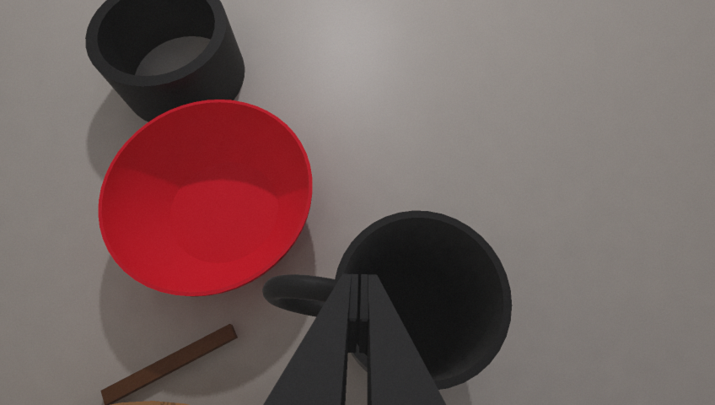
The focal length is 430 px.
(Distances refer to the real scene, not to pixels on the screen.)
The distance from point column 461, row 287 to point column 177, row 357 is 16.4 cm.
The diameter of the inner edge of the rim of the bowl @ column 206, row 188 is 11.9 cm.
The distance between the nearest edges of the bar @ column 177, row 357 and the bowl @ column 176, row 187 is 2.3 cm.
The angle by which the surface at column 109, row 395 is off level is 0°.
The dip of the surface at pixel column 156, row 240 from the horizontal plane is 43°.
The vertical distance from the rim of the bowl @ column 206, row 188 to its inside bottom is 3.5 cm.
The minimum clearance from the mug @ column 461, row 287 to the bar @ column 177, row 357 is 4.5 cm.
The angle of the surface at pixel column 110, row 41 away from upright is 0°.
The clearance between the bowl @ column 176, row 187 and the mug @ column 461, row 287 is 1.6 cm.
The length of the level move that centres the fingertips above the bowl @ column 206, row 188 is 11.9 cm.
